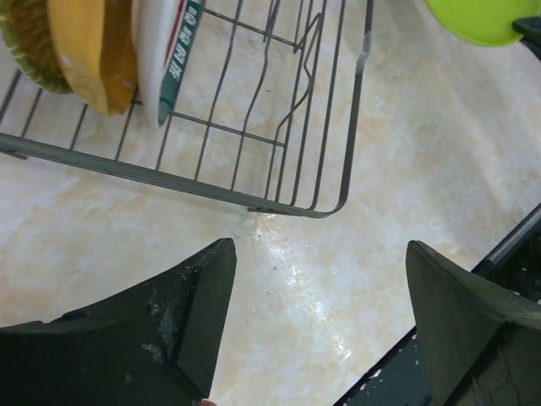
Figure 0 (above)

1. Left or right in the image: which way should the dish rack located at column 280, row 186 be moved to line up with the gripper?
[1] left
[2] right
[2] right
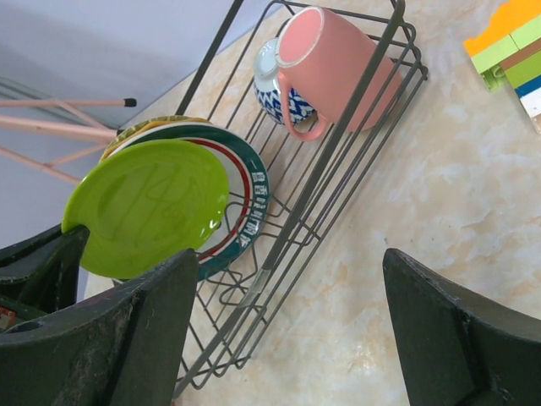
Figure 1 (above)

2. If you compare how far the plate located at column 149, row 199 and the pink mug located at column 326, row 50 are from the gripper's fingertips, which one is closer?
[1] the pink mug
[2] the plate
[1] the pink mug
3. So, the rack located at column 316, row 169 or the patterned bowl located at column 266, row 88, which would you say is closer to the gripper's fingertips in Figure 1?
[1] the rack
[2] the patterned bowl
[1] the rack
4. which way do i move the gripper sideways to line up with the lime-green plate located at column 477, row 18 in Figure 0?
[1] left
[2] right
[2] right
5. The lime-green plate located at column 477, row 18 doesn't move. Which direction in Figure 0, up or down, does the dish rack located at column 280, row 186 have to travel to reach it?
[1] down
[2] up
[2] up
